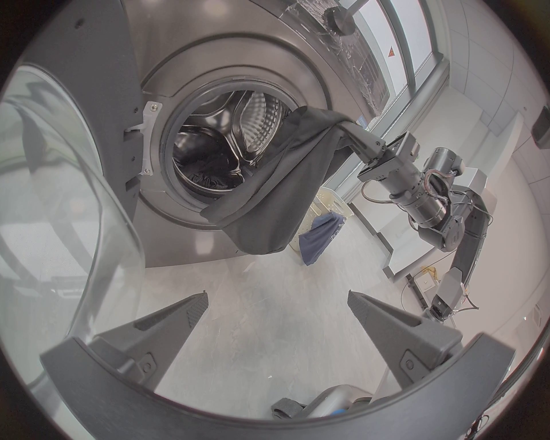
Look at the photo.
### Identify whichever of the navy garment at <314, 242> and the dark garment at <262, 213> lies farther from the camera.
navy garment

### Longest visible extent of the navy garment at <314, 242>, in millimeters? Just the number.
295

